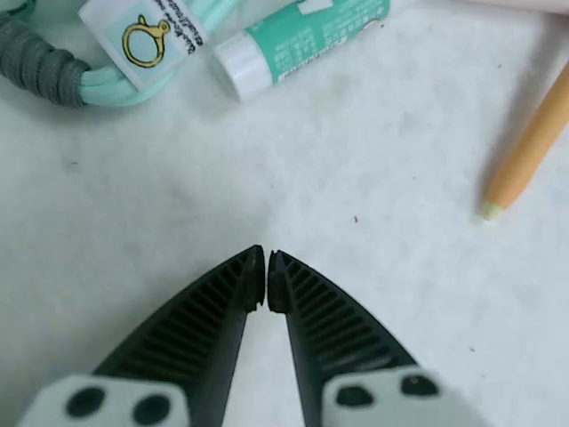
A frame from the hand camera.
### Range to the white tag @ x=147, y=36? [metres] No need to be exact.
0.15 m from the camera.

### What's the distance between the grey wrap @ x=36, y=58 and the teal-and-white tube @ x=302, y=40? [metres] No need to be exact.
~0.10 m

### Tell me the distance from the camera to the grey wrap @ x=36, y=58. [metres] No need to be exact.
Its depth is about 0.15 m.

